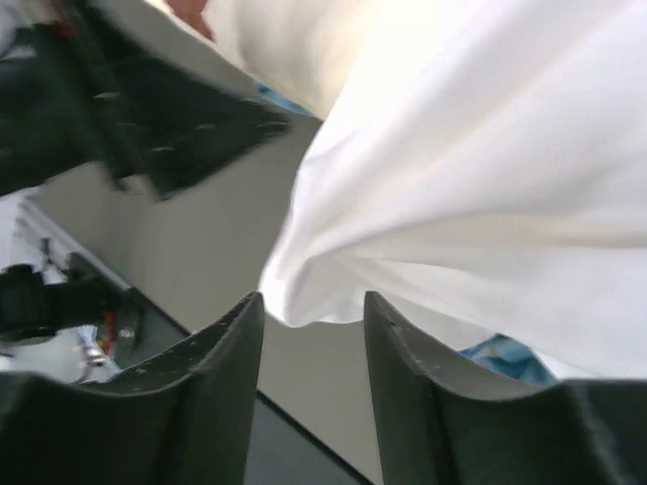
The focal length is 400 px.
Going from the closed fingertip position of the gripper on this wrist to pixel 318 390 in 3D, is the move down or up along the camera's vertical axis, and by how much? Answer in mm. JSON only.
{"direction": "down", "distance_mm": 117}

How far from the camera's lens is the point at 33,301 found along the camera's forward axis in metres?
0.464

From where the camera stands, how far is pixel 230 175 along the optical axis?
0.417m

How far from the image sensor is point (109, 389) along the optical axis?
0.063 meters

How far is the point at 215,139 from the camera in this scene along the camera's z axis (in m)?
0.207

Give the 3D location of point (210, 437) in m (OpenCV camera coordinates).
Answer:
(-0.023, 0.039, 0.080)

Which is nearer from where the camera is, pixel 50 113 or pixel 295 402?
pixel 50 113

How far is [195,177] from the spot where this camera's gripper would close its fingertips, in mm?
101

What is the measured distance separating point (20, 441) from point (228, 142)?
19.1cm

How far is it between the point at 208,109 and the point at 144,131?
0.034 m

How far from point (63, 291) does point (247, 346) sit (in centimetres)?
50.0

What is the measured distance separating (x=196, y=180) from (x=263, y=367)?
256 mm

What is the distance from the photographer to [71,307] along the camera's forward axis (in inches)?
19.88

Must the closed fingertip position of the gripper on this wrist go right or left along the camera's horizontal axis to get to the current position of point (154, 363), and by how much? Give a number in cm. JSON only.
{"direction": "left", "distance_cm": 3.2}

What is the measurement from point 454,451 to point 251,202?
366mm

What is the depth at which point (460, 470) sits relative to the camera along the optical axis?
2.25 inches

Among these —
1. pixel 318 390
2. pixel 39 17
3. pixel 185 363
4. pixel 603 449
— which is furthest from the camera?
pixel 318 390

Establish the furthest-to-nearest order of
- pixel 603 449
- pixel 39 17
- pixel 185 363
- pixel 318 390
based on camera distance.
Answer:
pixel 318 390 → pixel 39 17 → pixel 185 363 → pixel 603 449

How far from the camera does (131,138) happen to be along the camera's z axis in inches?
7.20

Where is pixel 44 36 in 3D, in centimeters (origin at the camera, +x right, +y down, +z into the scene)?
(-11.6, -8.6, 16.5)

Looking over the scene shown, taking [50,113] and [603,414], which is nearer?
[603,414]

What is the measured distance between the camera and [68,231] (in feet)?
2.025

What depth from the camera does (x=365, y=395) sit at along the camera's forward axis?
13.49 inches

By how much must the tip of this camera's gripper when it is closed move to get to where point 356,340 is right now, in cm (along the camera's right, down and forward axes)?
(3.2, 6.4, 19.6)

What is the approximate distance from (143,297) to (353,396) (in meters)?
0.313

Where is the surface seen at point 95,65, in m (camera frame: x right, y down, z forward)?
(-0.099, -0.077, 0.170)

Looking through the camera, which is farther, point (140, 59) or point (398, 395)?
point (140, 59)
